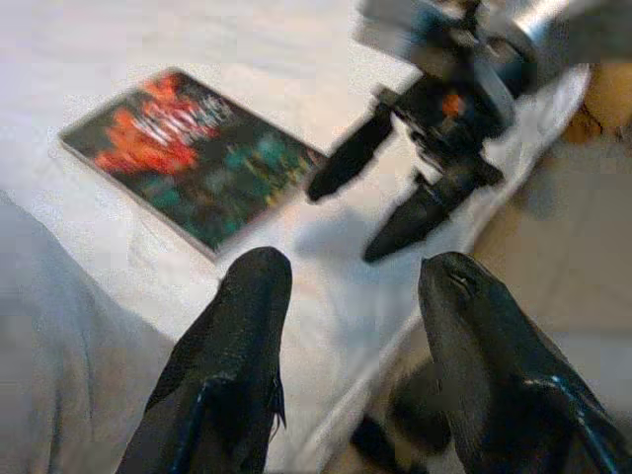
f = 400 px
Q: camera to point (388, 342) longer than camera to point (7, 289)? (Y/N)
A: Y
